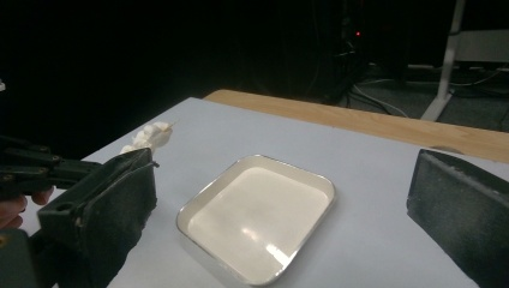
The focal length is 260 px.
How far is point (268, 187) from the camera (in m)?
0.342
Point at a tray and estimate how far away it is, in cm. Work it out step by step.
Position in the image: (250, 219)
Opposite edges: (217, 259), (292, 166)
Apparent size = sqrt((292 - 217)^2 + (259 - 166)^2) = 119 px
True size ≈ 14.6 cm
Depth = focal length * true size / apparent size = 260 * 14.6 / 119 = 31.9 cm
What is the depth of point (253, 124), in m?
0.493
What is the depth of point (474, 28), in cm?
128.3
